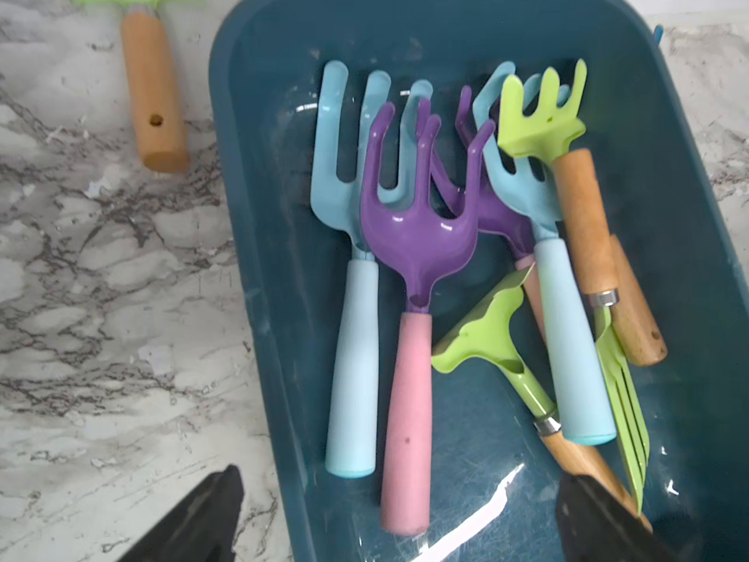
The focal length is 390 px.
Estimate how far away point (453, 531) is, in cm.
21.7
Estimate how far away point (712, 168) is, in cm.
32.4
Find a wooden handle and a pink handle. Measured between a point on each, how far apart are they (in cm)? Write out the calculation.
Wooden handle: pixel (152, 75), depth ≈ 20.1 cm
Pink handle: pixel (405, 494), depth ≈ 18.9 cm
Gap across the image ≈ 23.3 cm
Depth gap = 20.1 − 18.9 = 1.2 cm
Distance = √(gap across the image² + depth gap²) = √(23.3² + 1.2²) = 23.3 cm
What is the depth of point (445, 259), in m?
0.22
